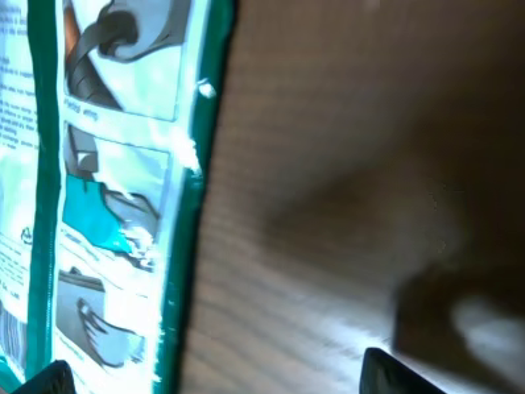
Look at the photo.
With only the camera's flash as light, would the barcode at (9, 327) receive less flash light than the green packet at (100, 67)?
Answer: yes
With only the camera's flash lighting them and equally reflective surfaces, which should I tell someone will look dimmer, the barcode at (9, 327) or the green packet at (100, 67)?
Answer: the barcode
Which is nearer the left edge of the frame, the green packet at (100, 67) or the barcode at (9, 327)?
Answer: the barcode
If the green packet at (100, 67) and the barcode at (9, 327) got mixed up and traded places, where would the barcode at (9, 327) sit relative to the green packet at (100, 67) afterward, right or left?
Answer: right
